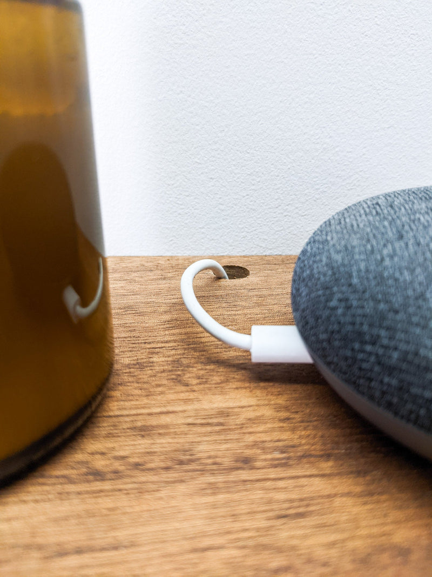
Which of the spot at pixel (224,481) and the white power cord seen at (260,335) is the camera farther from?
The white power cord seen at (260,335) is deeper.
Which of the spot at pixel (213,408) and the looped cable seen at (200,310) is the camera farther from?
The looped cable seen at (200,310) is deeper.
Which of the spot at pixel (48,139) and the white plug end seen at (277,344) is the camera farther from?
The white plug end seen at (277,344) is deeper.
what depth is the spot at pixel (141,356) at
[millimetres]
Estimated at 160 mm.
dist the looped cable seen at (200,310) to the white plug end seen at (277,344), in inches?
Best guess: 1.0 in.
